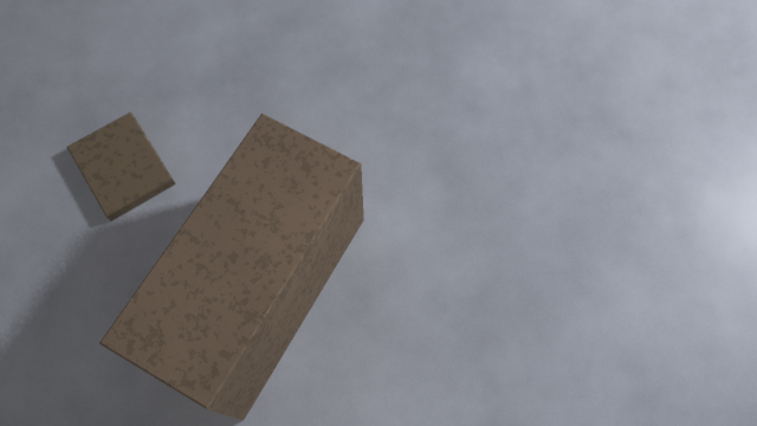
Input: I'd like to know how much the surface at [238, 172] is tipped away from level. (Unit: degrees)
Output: Roughly 0 deg.
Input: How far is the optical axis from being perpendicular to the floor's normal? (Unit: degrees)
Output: Roughly 69 deg.
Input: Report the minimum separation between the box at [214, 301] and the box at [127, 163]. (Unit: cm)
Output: Roughly 5.0 cm.
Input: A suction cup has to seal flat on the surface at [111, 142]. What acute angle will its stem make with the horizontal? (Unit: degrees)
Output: Roughly 90 deg.
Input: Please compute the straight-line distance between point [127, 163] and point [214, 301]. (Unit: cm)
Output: Roughly 13.4 cm.
